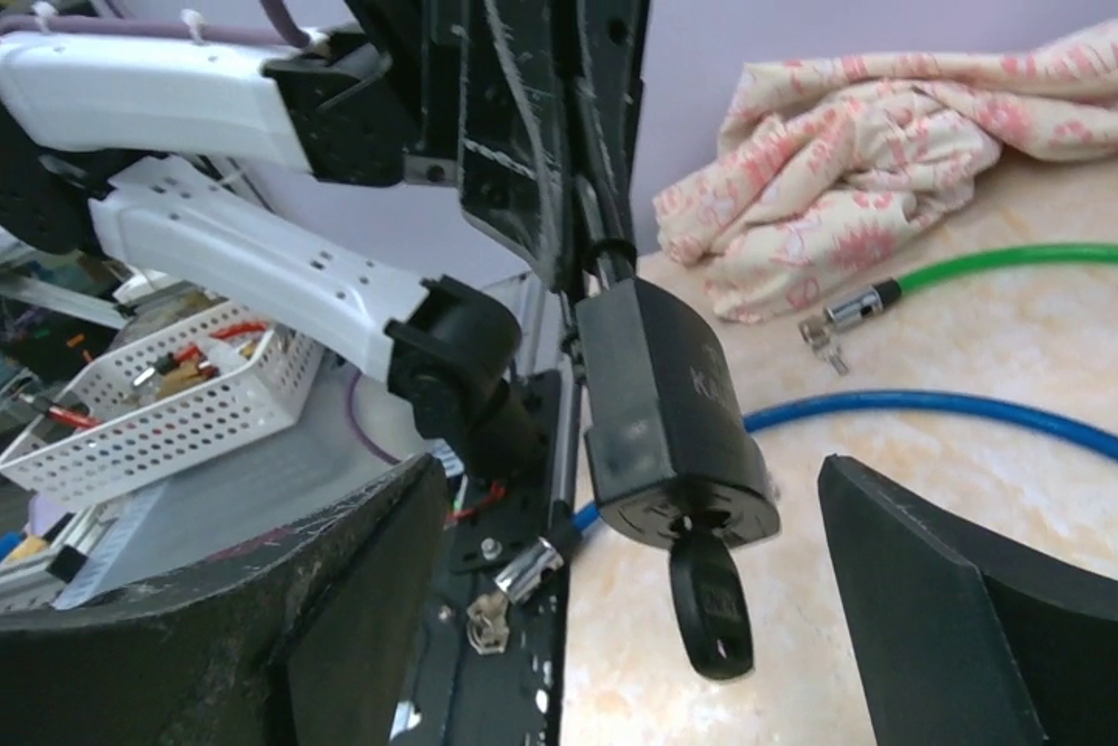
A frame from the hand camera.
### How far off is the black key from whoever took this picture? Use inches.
5.0 inches

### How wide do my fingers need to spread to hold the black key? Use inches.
0.5 inches

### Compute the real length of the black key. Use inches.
1.1 inches

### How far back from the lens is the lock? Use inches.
5.1 inches

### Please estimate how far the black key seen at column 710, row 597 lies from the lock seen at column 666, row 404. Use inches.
1.5 inches

